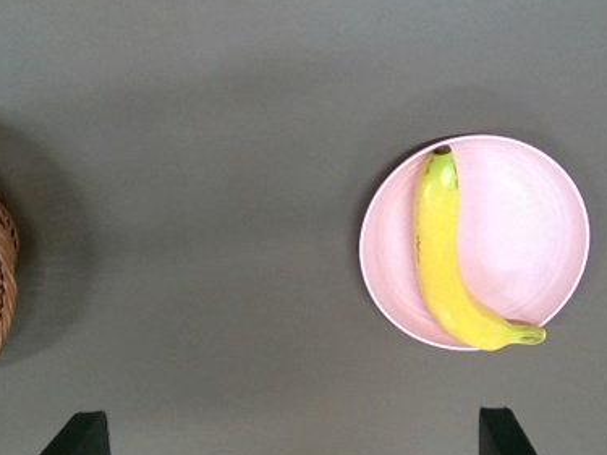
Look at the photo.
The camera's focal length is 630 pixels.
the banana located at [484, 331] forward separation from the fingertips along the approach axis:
37.0cm
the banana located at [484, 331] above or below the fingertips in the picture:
above
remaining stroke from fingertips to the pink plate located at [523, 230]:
39.0cm
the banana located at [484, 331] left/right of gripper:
right
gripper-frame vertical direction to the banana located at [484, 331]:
down
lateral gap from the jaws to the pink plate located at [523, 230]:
18.1cm to the right
